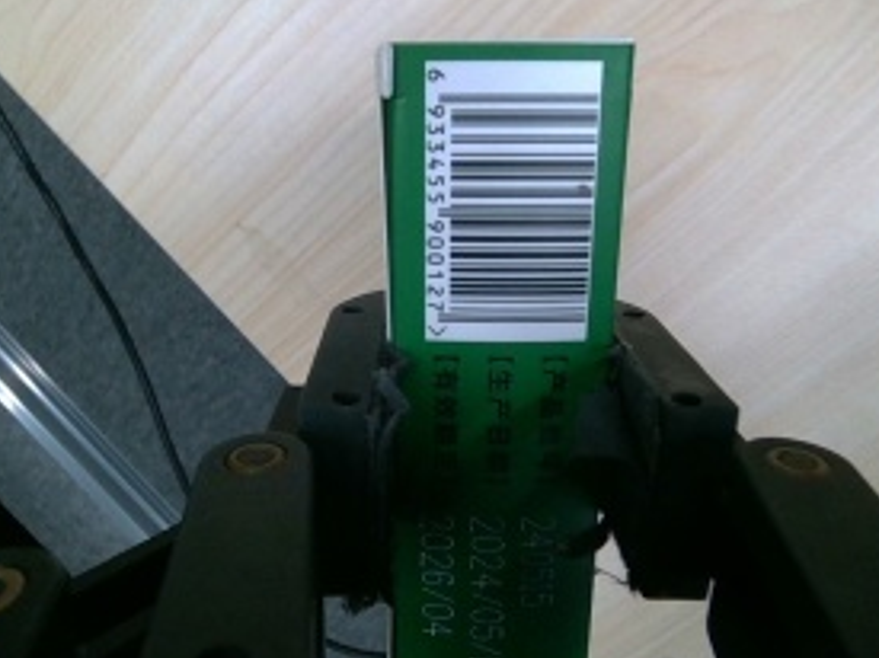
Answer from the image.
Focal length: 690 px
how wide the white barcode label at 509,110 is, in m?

I'd estimate 0.020 metres.

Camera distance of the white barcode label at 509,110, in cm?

Somewhere near 8.2 centimetres.

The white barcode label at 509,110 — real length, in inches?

Estimated 1.4 inches.

